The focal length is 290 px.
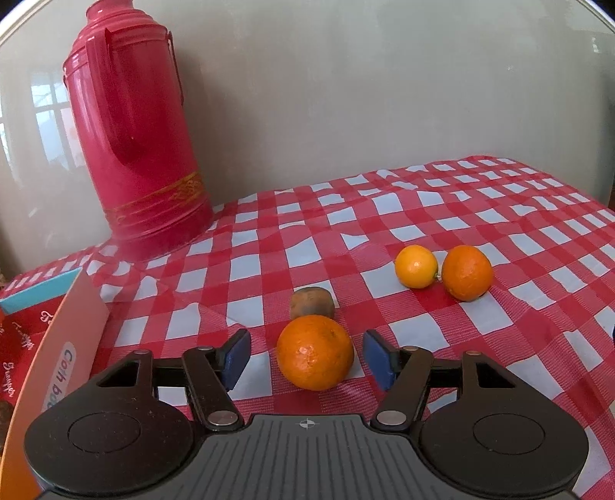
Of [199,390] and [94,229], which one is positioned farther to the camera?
[94,229]

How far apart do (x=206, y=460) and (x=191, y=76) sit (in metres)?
0.458

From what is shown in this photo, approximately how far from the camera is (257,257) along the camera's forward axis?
0.274 metres

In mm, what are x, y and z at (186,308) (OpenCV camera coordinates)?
(-102, 36, 227)

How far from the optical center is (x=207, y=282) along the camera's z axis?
25.6 centimetres

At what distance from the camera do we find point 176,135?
0.950 ft

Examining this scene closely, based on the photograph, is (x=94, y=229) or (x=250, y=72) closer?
(x=250, y=72)

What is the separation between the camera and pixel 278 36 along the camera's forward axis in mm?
322

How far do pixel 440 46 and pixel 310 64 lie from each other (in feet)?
0.778

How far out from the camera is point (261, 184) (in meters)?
0.443

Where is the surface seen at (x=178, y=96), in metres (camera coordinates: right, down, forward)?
(-0.160, -0.210, 0.285)

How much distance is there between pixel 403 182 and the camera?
14.88 inches

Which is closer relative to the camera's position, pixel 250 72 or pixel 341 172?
pixel 250 72

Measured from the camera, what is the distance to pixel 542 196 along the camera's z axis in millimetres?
294

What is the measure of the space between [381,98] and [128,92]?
0.364m

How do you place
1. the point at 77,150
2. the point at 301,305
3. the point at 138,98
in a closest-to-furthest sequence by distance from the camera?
1. the point at 301,305
2. the point at 138,98
3. the point at 77,150

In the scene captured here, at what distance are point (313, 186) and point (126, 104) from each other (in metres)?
0.284

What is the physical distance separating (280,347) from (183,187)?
0.836 feet

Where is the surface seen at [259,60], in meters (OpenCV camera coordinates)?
(-0.071, -0.303, 0.340)

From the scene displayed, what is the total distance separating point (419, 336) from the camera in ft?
0.544

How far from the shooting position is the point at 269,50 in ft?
1.092

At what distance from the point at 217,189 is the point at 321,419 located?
0.430m

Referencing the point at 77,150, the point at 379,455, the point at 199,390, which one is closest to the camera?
the point at 379,455
